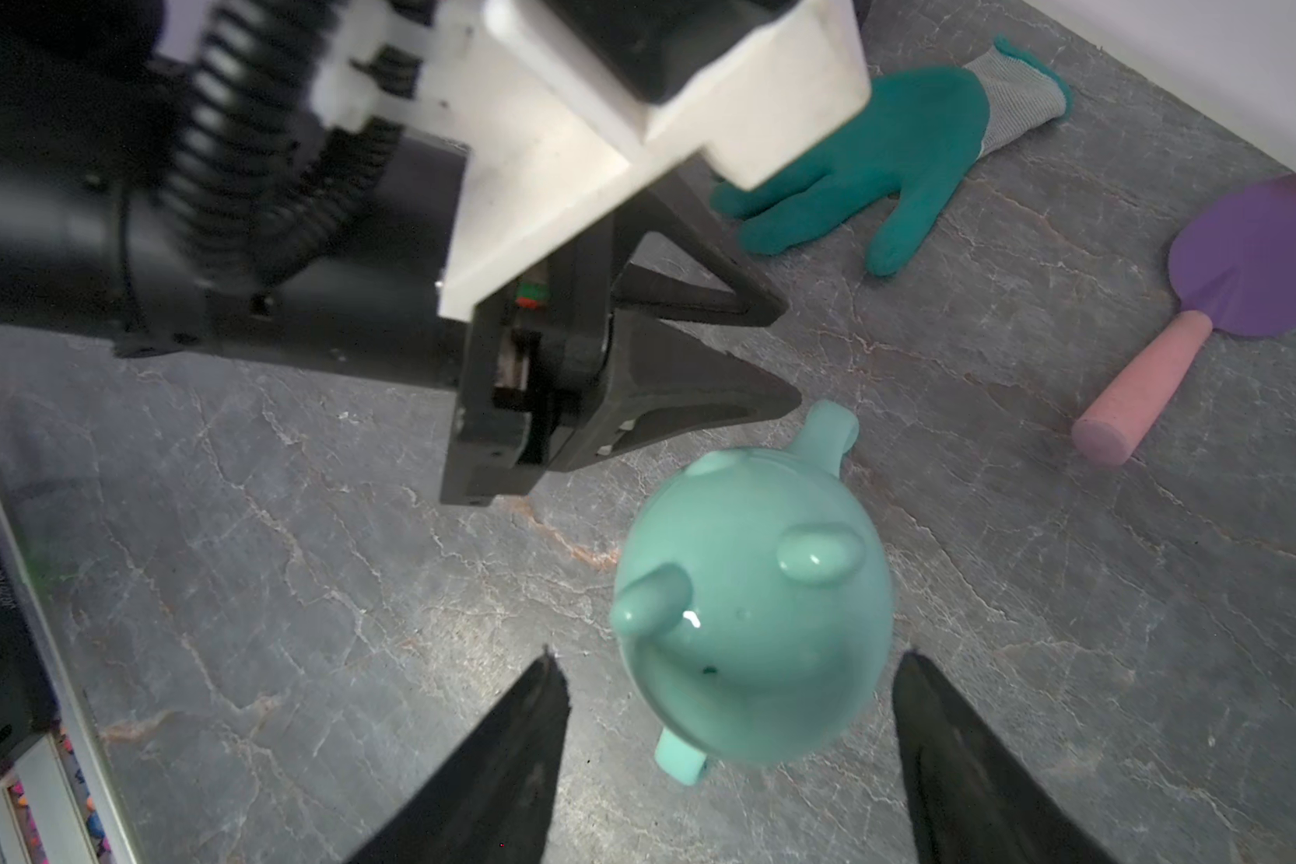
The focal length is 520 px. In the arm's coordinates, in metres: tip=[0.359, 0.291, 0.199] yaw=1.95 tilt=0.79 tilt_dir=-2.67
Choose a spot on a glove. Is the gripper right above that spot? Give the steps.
Glove: pixel (942, 116)
Where the gripper would land: (759, 621)
Offset right in the picture ≈ 0.115 m
Offset up in the picture ≈ 0.273 m
Picture right, in the arm's axes = (cos(yaw), sin(yaw)) = (cos(1.95), sin(1.95)) = (-0.370, 0.929)
Picture up, in the arm's axes = (-sin(yaw), cos(yaw)) = (-0.929, -0.370)
Move = offset right × picture right + offset up × picture up = 0.115 × (-0.370, 0.929) + 0.273 × (-0.929, -0.370) = (-0.296, 0.006) m
Goal = tip + move = (0.359, 0.291) + (-0.296, 0.006) = (0.063, 0.297) m
Distance to move = √((-0.296)² + 0.006²) = 0.296 m
Lined up (within 0.02 m)? 0.296 ≥ 0.02, so no
